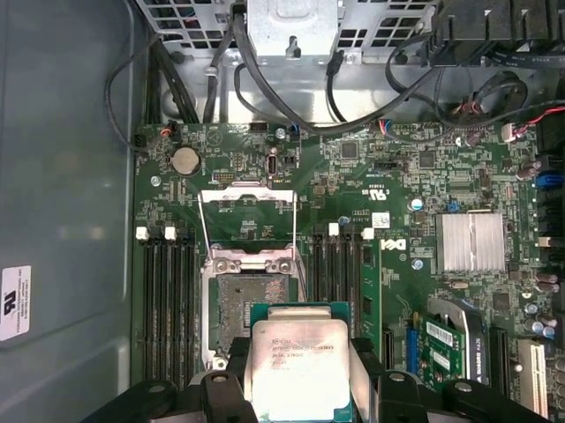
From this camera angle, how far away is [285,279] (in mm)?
254

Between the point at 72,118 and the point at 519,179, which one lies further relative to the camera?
the point at 519,179

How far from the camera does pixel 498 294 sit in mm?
254

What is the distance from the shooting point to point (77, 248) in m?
0.195

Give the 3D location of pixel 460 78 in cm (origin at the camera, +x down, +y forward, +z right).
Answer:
(-10.5, 26.6, 13.8)

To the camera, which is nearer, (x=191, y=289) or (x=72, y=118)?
(x=72, y=118)

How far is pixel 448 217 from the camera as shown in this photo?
24.9 centimetres

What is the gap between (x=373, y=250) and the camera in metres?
0.232

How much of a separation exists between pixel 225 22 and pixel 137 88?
86 mm

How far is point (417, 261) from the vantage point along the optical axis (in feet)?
0.837

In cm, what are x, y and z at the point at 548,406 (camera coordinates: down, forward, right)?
(13.6, 24.6, 19.0)

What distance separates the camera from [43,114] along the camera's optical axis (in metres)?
0.163

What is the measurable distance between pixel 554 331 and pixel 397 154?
0.555 ft

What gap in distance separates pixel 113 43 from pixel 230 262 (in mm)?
171

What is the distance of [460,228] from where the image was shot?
0.248 metres

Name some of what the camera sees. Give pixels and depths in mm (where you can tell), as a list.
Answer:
- thin silvery cpu cover [248,196]
- small flat silvery square cpu [296,361]: 155 mm

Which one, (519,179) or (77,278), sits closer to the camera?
(77,278)

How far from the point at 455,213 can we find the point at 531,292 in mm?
80
